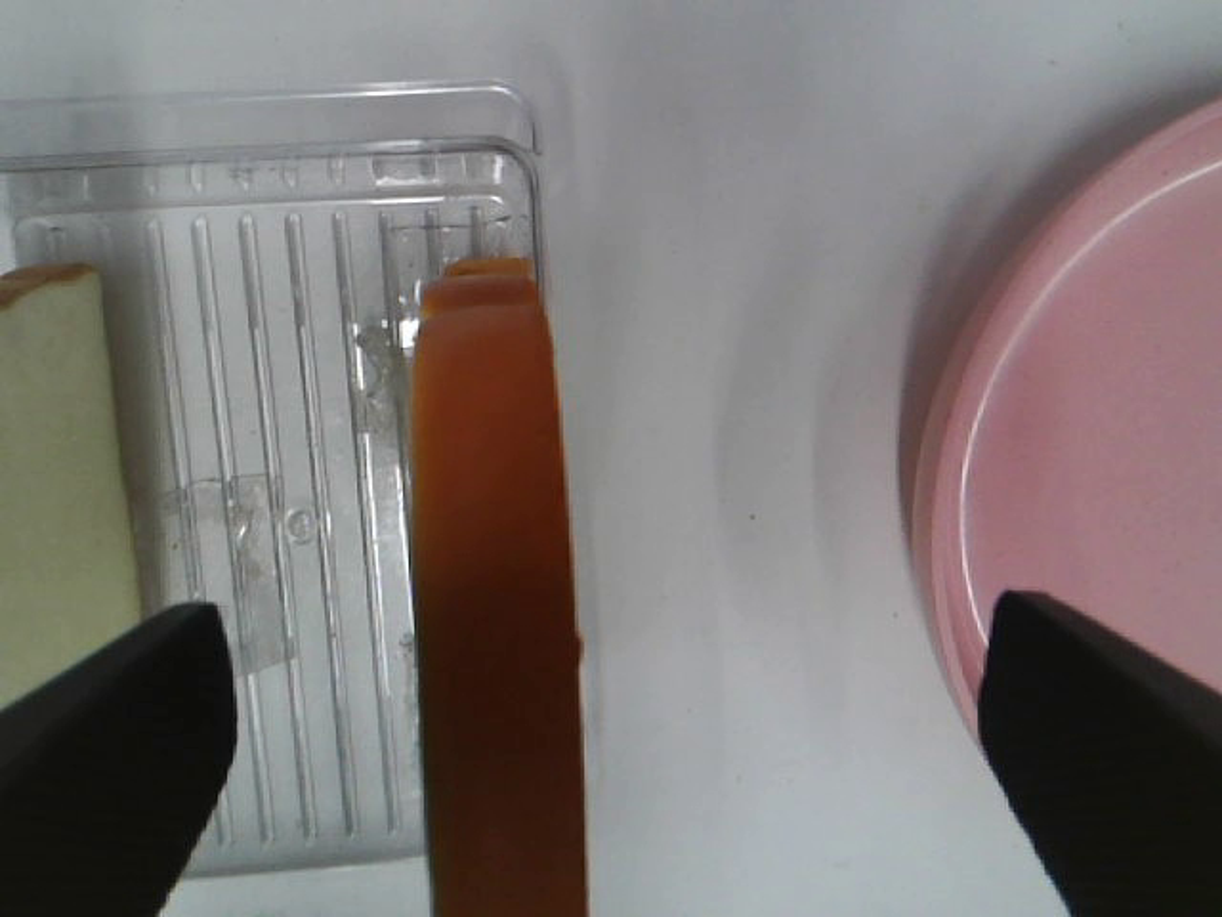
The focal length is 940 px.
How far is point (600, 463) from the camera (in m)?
0.244
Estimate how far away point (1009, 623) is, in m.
0.113
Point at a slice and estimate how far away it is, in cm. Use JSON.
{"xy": [489, 511], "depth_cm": 10.6}
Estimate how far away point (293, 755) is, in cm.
24.9
